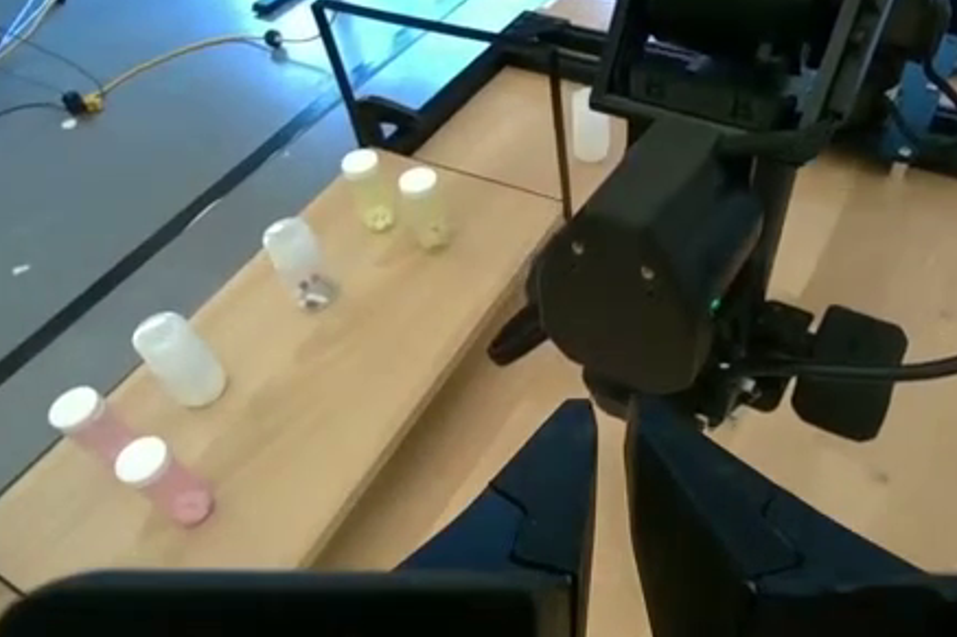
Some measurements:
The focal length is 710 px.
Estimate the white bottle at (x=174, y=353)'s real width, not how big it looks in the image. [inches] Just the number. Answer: 1.4
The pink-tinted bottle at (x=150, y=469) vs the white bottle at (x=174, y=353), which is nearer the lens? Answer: pink-tinted bottle
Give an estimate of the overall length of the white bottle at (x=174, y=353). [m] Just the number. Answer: 0.067
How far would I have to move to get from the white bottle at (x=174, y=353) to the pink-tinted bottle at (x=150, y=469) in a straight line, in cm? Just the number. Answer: 8.9
